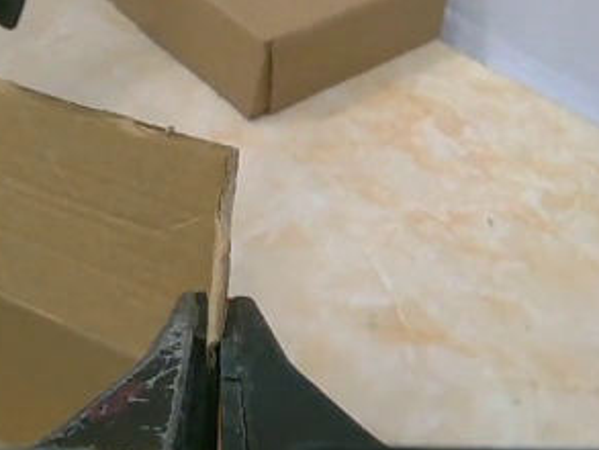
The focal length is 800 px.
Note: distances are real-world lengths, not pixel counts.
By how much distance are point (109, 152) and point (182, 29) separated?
0.454m

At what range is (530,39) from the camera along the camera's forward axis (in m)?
0.656

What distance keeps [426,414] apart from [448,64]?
1.066 ft

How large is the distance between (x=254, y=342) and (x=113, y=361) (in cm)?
10.9

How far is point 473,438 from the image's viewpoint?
0.419 m

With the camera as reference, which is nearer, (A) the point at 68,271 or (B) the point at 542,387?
(A) the point at 68,271

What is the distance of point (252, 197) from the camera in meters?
0.531

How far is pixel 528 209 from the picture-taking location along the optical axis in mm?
542

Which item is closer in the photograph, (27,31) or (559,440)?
(559,440)

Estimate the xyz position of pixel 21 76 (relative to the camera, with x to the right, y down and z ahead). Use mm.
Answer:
(-217, -116, 607)

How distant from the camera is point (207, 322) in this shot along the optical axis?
0.128 metres

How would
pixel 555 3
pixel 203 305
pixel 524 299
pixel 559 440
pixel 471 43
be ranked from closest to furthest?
1. pixel 203 305
2. pixel 559 440
3. pixel 524 299
4. pixel 555 3
5. pixel 471 43

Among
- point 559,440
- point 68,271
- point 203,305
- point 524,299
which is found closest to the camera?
point 203,305

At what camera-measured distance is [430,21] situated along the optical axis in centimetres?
65.5

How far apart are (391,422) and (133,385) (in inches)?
13.44

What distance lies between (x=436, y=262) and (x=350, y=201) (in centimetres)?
7.1

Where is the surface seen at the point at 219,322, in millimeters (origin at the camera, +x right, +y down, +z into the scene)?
(-13, 15, 127)

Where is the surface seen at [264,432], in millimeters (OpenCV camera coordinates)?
(-4, 22, 84)

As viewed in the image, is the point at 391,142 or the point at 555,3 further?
the point at 555,3

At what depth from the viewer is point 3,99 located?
19.2 cm

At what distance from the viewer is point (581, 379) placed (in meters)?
0.449

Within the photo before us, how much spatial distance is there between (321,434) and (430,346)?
382 mm

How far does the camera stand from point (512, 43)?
0.667m
